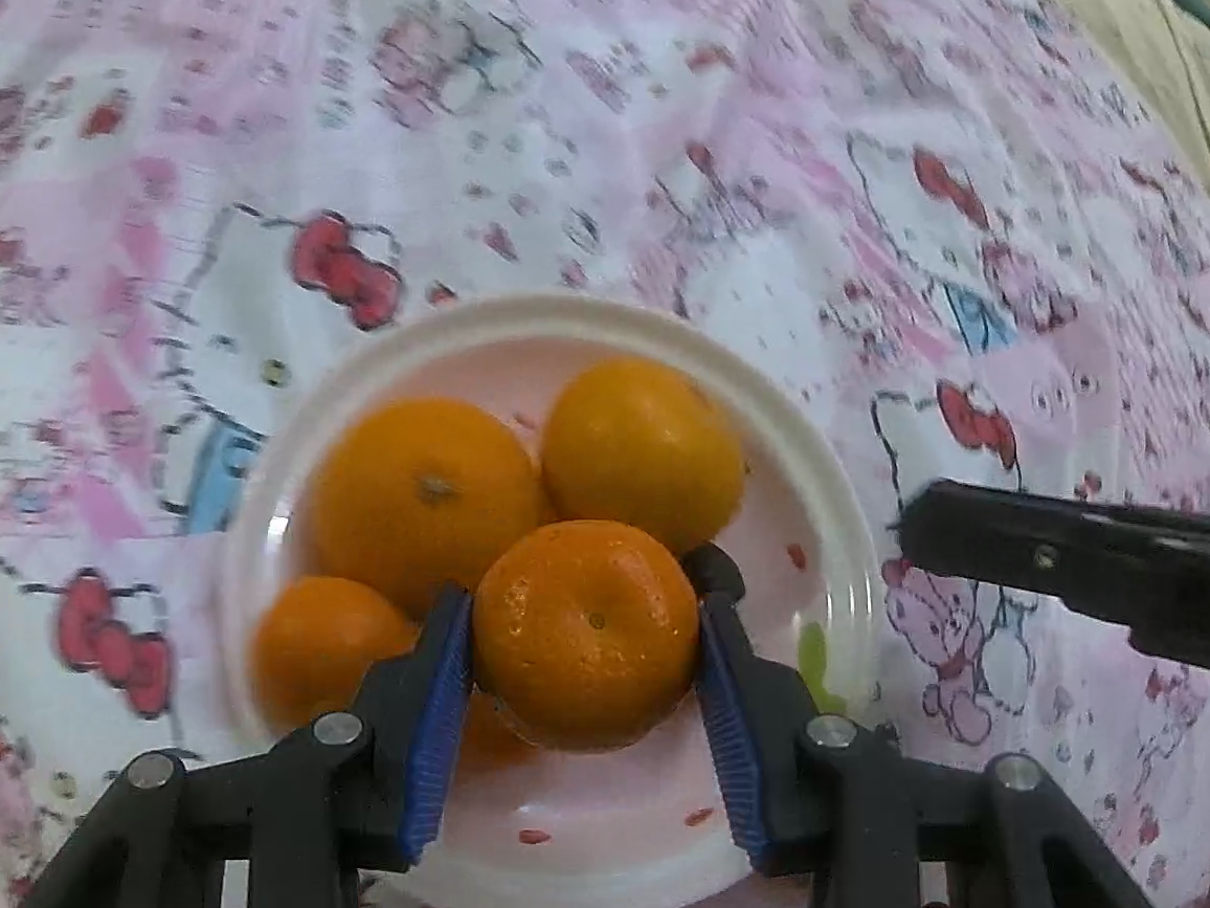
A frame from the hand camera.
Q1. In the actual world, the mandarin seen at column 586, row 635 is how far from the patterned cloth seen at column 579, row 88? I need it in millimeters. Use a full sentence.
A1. The actual distance between the mandarin seen at column 586, row 635 and the patterned cloth seen at column 579, row 88 is close to 277 millimeters.

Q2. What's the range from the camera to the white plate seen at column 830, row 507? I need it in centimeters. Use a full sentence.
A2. The camera is separated from the white plate seen at column 830, row 507 by 20.6 centimeters.

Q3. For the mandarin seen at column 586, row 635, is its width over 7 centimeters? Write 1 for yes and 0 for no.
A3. 0

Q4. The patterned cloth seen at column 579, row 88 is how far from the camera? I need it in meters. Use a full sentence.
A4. The patterned cloth seen at column 579, row 88 lies at roughly 0.285 meters from the camera.

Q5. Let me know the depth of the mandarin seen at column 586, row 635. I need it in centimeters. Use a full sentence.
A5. The distance between the lens and the mandarin seen at column 586, row 635 is 10.1 centimeters.

